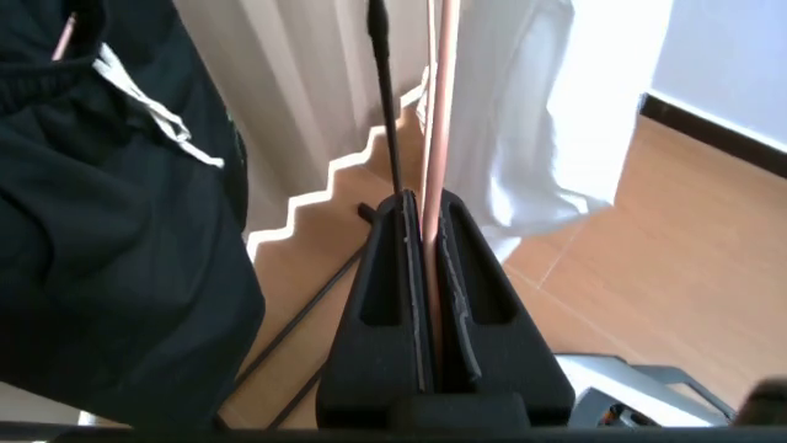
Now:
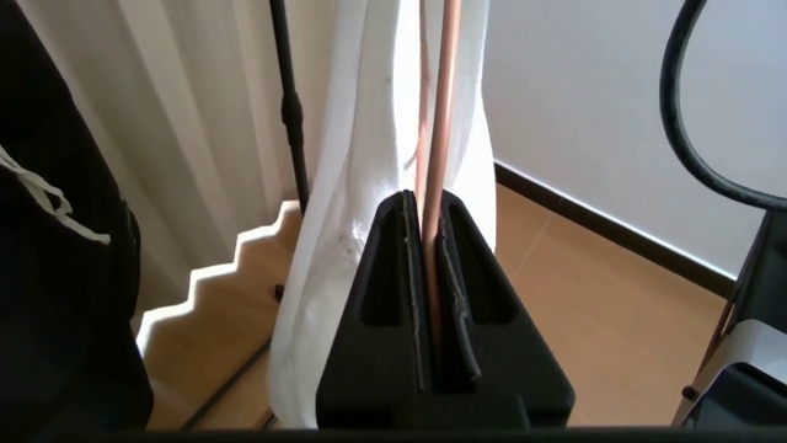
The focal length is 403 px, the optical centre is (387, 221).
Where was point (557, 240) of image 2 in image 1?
[658, 152]
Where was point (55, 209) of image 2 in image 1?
[177, 136]
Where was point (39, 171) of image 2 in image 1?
[161, 99]
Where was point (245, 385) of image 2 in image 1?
[337, 295]
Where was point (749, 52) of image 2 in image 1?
out of view
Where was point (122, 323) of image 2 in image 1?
[236, 234]
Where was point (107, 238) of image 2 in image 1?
[221, 161]
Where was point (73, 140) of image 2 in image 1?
[182, 67]
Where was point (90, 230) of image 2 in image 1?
[206, 155]
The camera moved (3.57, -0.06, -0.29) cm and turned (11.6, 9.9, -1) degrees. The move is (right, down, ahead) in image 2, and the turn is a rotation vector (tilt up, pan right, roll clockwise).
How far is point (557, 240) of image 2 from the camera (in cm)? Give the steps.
In image 1: (658, 152)
Lens distortion: small
Corrected for the turn = (658, 152) rotated by (-11.6, -9.9, 1) degrees = (564, 241)
Shift in x = 564 - 557 = 7 px, too small to triangulate
Depth ≈ 152.0 cm
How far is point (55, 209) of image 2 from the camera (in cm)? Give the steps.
In image 1: (177, 136)
Lens distortion: small
Corrected for the turn = (177, 136) rotated by (-11.6, -9.9, 1) degrees = (86, 210)
Shift in x = 86 - 55 = 31 px
Pixels from centre = 86 - 387 = -301 px
Depth = (focal length × move right - pixels from centre × move ahead) / shift = (403 × 3.57 - (-301) × (-0.29)) / 31 = (1438.71 - 87.29) / 31 = 1351.42 / 31 = 43.6 cm
